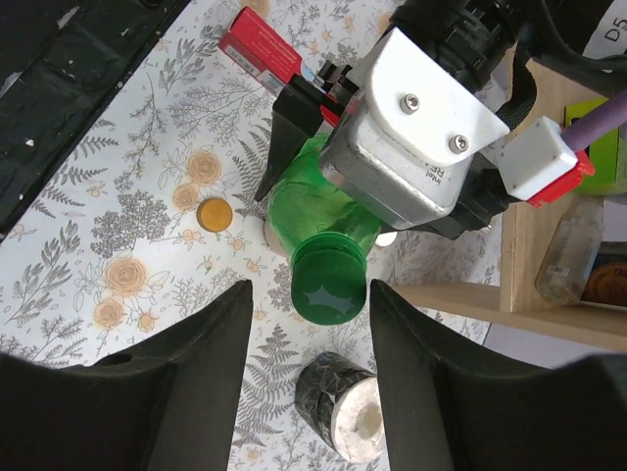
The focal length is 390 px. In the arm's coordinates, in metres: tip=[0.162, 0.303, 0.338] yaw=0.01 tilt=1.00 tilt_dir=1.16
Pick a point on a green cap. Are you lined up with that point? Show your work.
Green cap: at (329, 264)
Where the gripper would land, going straight down: (310, 289)
Gap right in the image ≈ 0.003 m
Gap up in the image ≈ 0.010 m
Image right, in the arm's axes = (cos(yaw), sin(yaw)) = (cos(0.01), sin(0.01)) = (1.000, 0.010)
Image up, in the arm's axes = (-sin(yaw), cos(yaw)) = (-0.010, 1.000)
Move = gap right * image right + gap up * image up = 0.003 * (1.000, 0.010) + 0.010 * (-0.010, 1.000) = (0.003, 0.010) m
Goal = tip + move = (0.162, 0.303) + (0.003, 0.010) = (0.165, 0.313) m
Length of the move = sqrt(0.003^2 + 0.010^2) = 0.010 m
Lined up (within 0.02 m)? 0.010 < 0.02, so yes
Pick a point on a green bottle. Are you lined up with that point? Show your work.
Green bottle: at (327, 235)
Where the gripper would land, going straight down: (310, 289)
Gap right in the image ≈ 0.011 m
Gap up in the image ≈ 0.021 m
Image right, in the arm's axes = (cos(yaw), sin(yaw)) = (cos(0.01), sin(0.01)) = (1.000, 0.010)
Image up, in the arm's axes = (-sin(yaw), cos(yaw)) = (-0.010, 1.000)
Move = gap right * image right + gap up * image up = 0.011 * (1.000, 0.010) + 0.021 * (-0.010, 1.000) = (0.011, 0.021) m
Goal = tip + move = (0.162, 0.303) + (0.011, 0.021) = (0.173, 0.324) m
Length of the move = sqrt(0.011^2 + 0.021^2) = 0.024 m
Lined up (within 0.02 m)? 0.024 >= 0.02, so no
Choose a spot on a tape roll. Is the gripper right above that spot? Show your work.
Tape roll: at (338, 401)
Where the gripper would land, going straight down: (310, 289)
Gap right in the image ≈ 0.176 m
Gap up in the image ≈ -0.164 m
Image right, in the arm's axes = (cos(yaw), sin(yaw)) = (cos(0.01), sin(0.01)) = (1.000, 0.010)
Image up, in the arm's axes = (-sin(yaw), cos(yaw)) = (-0.010, 1.000)
Move = gap right * image right + gap up * image up = 0.176 * (1.000, 0.010) + (-0.164) * (-0.010, 1.000) = (0.178, -0.162) m
Goal = tip + move = (0.162, 0.303) + (0.178, -0.162) = (0.340, 0.141) m
Length of the move = sqrt(0.178^2 + (-0.162)^2) = 0.241 m
Lined up (within 0.02 m)? 0.241 >= 0.02, so no
